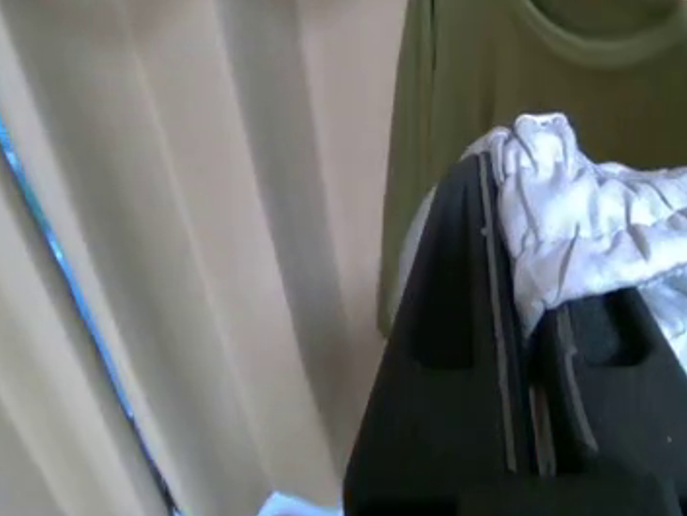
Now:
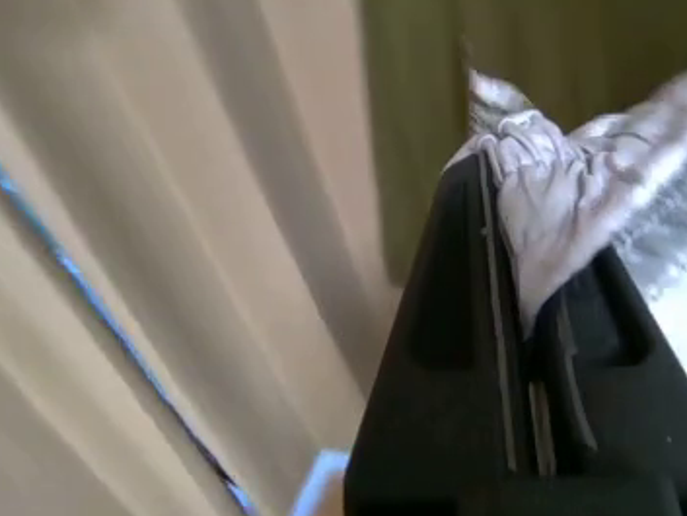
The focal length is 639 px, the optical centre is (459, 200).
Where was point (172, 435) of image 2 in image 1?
[127, 449]
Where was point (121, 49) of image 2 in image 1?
[163, 69]
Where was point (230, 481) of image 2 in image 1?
[176, 510]
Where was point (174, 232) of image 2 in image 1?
[174, 249]
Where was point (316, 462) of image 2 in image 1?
[265, 502]
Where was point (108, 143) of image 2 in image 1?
[130, 154]
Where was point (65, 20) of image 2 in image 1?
[116, 34]
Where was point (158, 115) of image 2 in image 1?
[184, 136]
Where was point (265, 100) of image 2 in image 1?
[288, 137]
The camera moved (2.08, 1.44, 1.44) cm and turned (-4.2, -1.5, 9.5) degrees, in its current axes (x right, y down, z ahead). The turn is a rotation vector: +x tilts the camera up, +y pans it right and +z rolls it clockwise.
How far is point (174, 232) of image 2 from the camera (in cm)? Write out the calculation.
Same point in image 1: (174, 249)
Lens distortion: small
Without the rotation = (174, 249) rotated by (4.2, 1.5, -9.5) degrees = (203, 246)
Shift in x = 203 - 174 = 29 px
Pixels from centre = 203 - 459 = -256 px
Depth = (focal length × move right - pixels from centre × move ahead) / shift = (639 × 2.08 - (-256) × 1.44) / 29 = (1329.12 - (-368.64)) / 29 = 1697.76 / 29 = 58.5 cm
